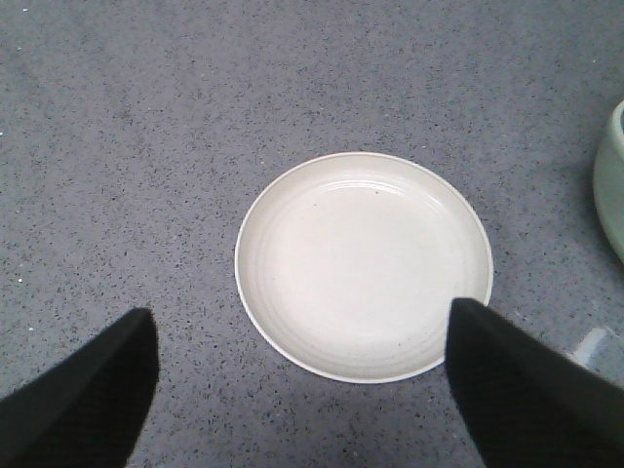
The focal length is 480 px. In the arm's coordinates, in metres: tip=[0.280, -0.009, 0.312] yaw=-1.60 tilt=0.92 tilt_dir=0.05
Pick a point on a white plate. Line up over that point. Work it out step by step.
White plate: pixel (358, 246)
Spot straight below the gripper: (323, 444)
Offset right in the picture ~ 0.033 m
Offset up in the picture ~ 0.147 m
Picture right, in the arm's axes = (cos(yaw), sin(yaw)) = (cos(-1.60), sin(-1.60)) = (-0.029, -1.000)
Picture up, in the arm's axes = (-sin(yaw), cos(yaw)) = (1.000, -0.029)
Move = offset right * picture right + offset up * picture up = 0.033 * (-0.029, -1.000) + 0.147 * (1.000, -0.029) = (0.146, -0.037) m
New position = tip + move = (0.280, -0.009) + (0.146, -0.037) = (0.426, -0.046) m
Length of the move = sqrt(0.146**2 + (-0.037)**2) = 0.151 m
Lined up already (within 0.02 m)? 0.151 >= 0.02, so no
